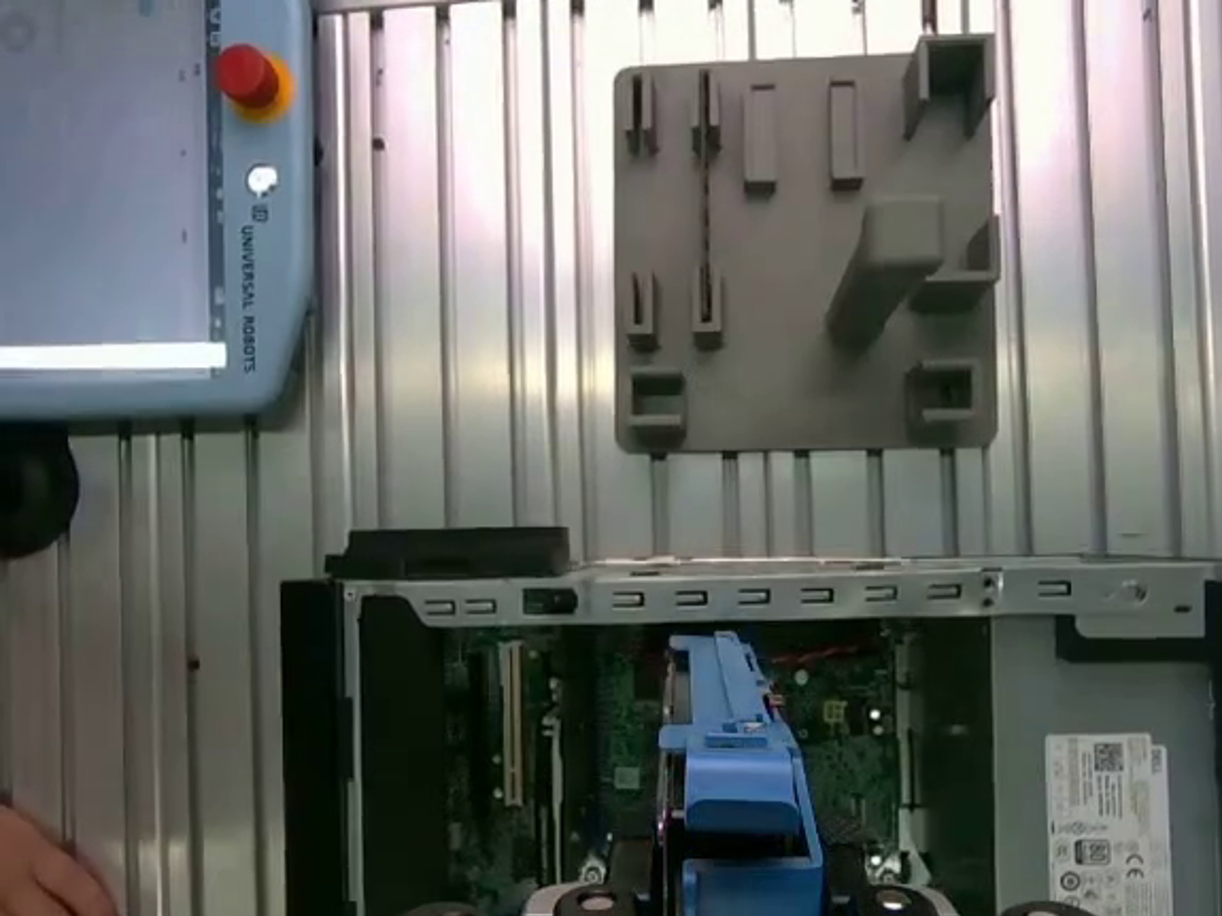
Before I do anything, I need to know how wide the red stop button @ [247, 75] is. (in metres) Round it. 0.03 m.
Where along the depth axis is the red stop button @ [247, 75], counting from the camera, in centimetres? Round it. 43 cm.
